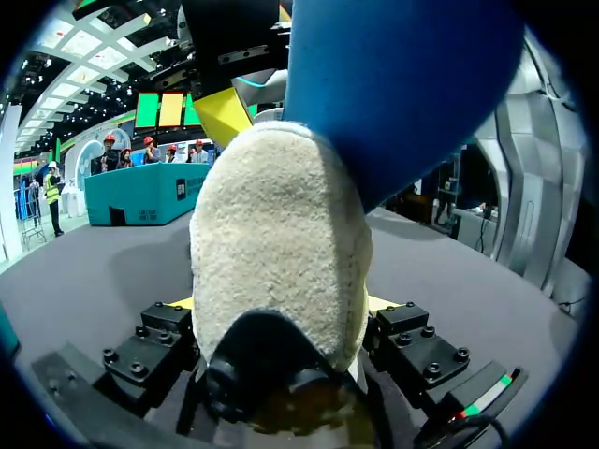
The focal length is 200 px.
Relative to the camera, the insole seen at column 279, row 224 sits at a depth of 5.2 cm.
The estimated depth of point column 451, row 297 from the camera is 14.6 cm.
The depth of point column 446, row 189 is 174.0 cm.
A string stretched from point column 432, row 271 to the insole seen at column 279, row 224 would measure 24.8 cm.
The 3D distance between point column 179, row 175 and point column 451, row 297 comes to 57.7 cm.
Between point column 430, row 246 and point column 442, row 284, the distance is 13.9 cm.
Given point column 179, row 175 and point column 442, row 284, the farther one from the lens is point column 179, row 175.
The estimated depth of point column 454, row 272 from the camera is 19.4 cm.
